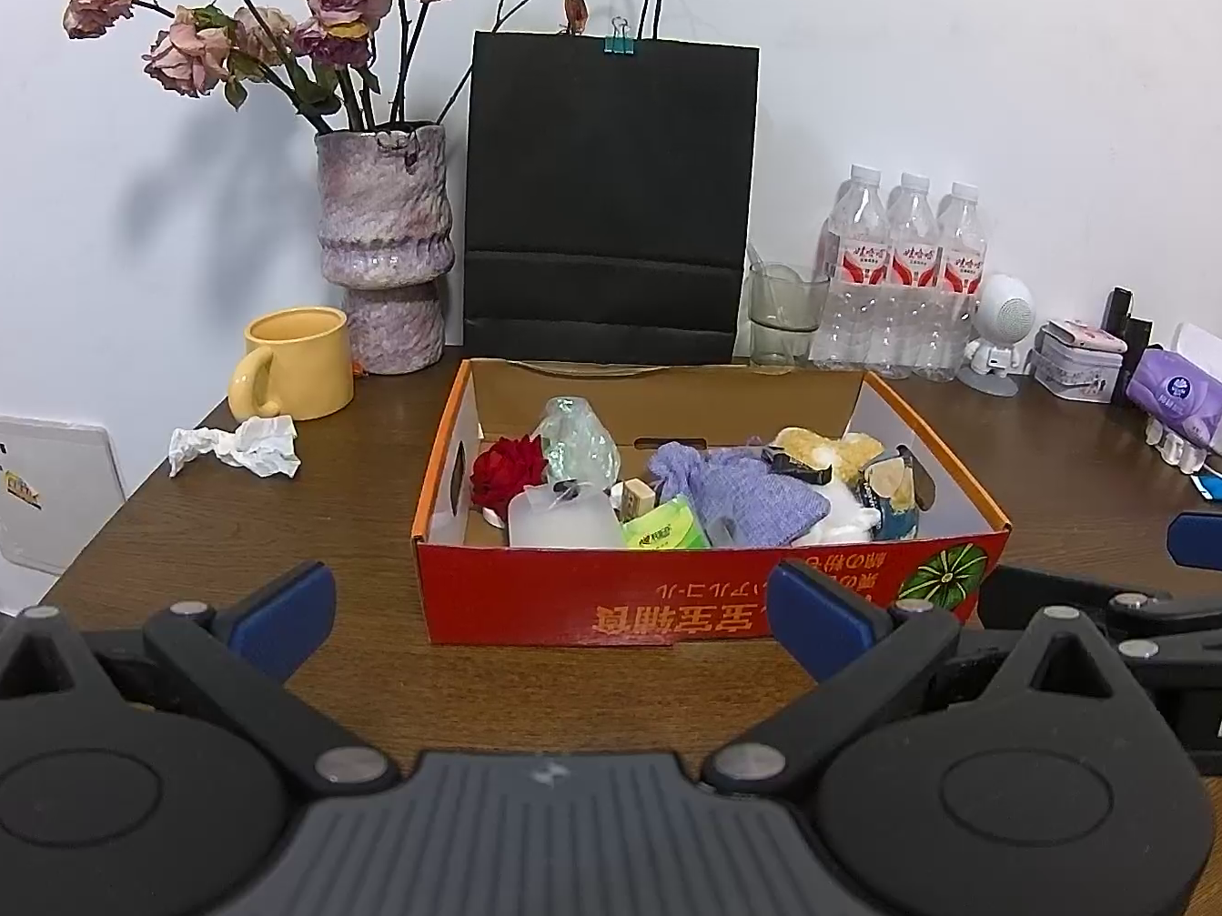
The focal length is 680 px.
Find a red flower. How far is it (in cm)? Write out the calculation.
Location: (507, 468)
Edge pixels: (473, 504), (540, 440)
Size in the image = √((540 − 473)² + (504 − 440)²) = 93 px
Physical size ≈ 6.1 cm
Depth = focal length × physical size ÷ size in the image = 680 × 6.1 ÷ 93 = 44.6 cm
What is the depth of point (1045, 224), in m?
0.654
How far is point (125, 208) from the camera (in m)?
0.721
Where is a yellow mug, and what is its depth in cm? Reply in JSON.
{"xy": [297, 364], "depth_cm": 55.3}
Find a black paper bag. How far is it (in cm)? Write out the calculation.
Location: (607, 200)
Edge pixels: (464, 187), (748, 209)
Size in the image = √((748 − 464)² + (209 − 187)²) = 285 px
Physical size ≈ 25.4 cm
Depth = focal length × physical size ÷ size in the image = 680 × 25.4 ÷ 285 = 60.6 cm
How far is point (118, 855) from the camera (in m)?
0.039
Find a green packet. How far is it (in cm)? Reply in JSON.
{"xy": [666, 528], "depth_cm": 39.3}
